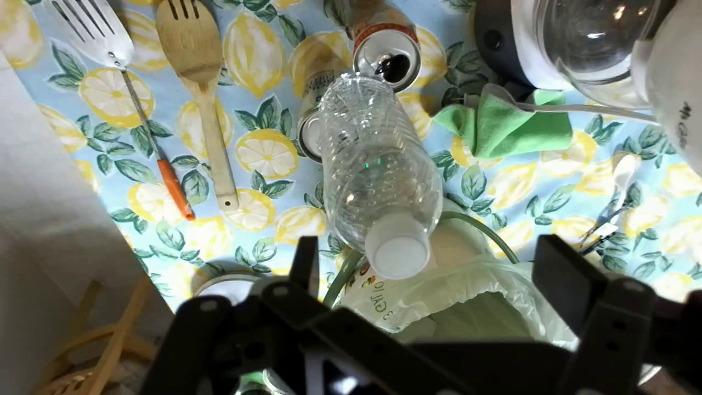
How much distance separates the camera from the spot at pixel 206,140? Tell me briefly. Around 0.509 m.
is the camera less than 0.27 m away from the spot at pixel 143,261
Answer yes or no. no
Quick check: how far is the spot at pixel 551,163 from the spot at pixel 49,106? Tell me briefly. I get 0.648 m.
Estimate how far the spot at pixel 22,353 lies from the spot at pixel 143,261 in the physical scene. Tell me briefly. My estimate is 1.398 m.
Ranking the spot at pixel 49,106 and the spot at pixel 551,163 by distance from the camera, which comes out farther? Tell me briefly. It would be the spot at pixel 551,163.
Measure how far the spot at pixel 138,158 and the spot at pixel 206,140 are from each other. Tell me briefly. roughly 0.100 m
